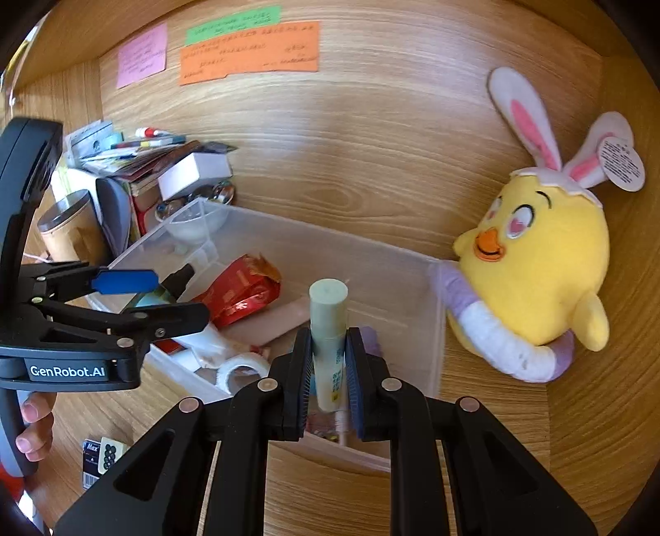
Question: what is distance of the point at 335,212 to the camera
No need to be exact.
Answer: 31 centimetres

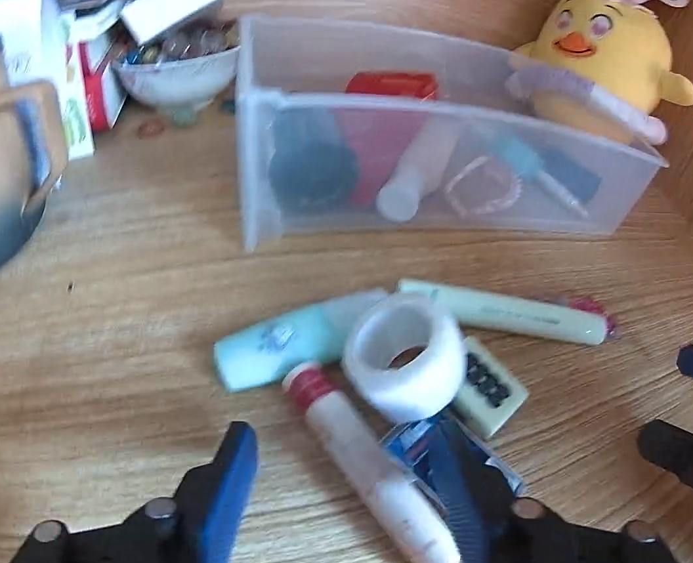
Question: what is distance of the point at 429,86 to the camera
No need to be exact.
Answer: 24 centimetres

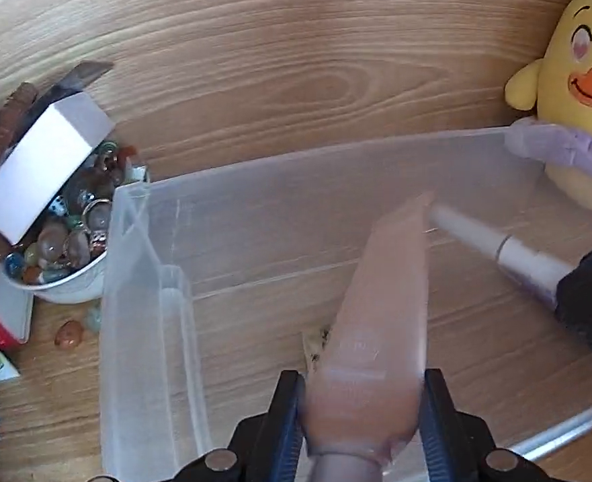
Question: what is distance of the point at 554,107 to the camera
No need to be exact.
Answer: 24 centimetres

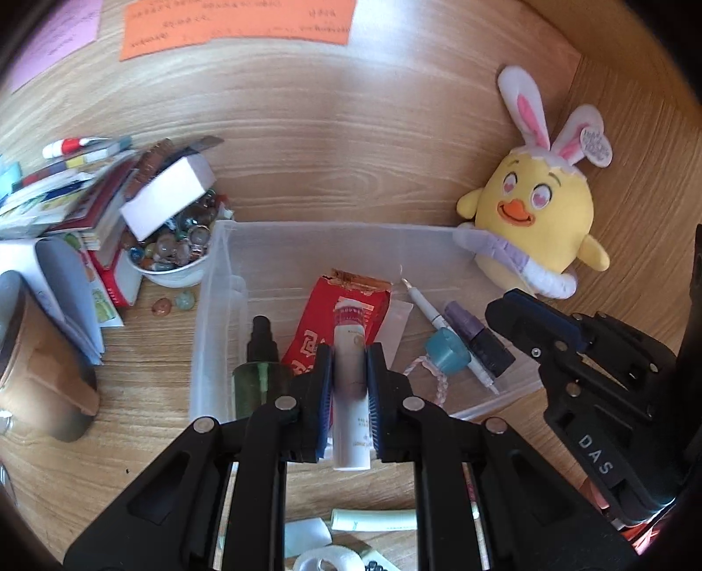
Question: what is distance of the point at 178,308 to the camera
No need to be exact.
Answer: 21 centimetres

